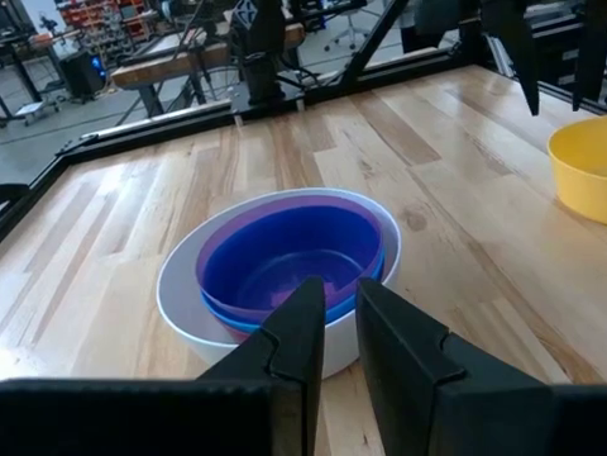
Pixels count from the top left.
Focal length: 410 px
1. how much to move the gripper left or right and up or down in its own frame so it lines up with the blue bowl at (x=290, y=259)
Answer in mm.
22 millimetres left, 79 millimetres down.
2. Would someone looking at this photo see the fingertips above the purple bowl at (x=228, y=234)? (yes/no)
No.
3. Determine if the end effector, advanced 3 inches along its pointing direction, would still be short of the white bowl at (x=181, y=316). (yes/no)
Yes.
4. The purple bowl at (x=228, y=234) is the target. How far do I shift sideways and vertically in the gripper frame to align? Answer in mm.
69 millimetres left, 53 millimetres down.
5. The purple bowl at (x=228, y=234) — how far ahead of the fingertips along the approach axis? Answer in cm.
~19.4 centimetres.
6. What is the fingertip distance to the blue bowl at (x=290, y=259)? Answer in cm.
~22.4 centimetres.
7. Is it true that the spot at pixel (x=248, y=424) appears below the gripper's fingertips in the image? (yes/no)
Yes.
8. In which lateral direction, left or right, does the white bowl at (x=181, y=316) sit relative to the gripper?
Left.
